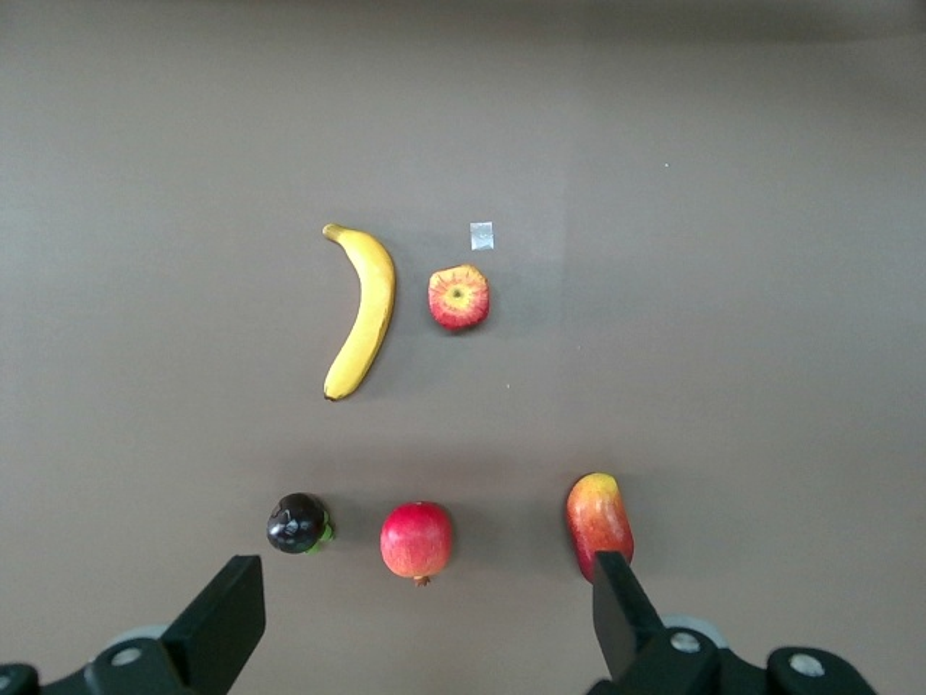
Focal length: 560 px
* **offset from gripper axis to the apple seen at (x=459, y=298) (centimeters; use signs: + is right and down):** +0.1, -8.2
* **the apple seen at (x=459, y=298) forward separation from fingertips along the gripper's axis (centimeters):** 40.7
